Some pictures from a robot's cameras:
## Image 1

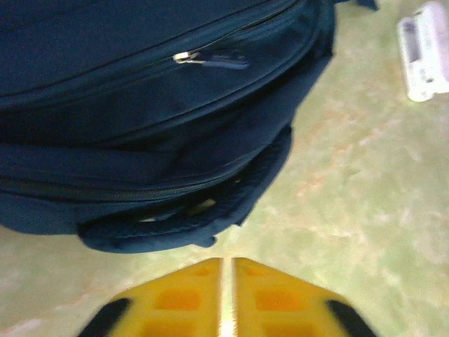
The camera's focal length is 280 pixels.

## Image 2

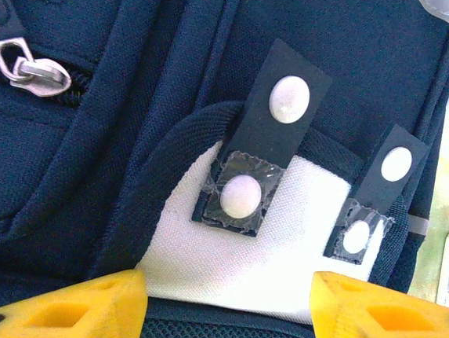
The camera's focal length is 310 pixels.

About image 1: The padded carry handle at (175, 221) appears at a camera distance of 6.7 inches.
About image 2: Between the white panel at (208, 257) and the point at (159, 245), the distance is 0.7 inches.
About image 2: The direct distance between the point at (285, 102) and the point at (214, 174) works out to 1.3 inches.
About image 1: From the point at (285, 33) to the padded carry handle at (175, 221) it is 5.4 inches.
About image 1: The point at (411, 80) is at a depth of 12.5 inches.
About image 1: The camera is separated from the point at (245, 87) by 6.8 inches.
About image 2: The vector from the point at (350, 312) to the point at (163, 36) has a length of 3.8 inches.
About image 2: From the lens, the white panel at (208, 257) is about 4.3 inches away.
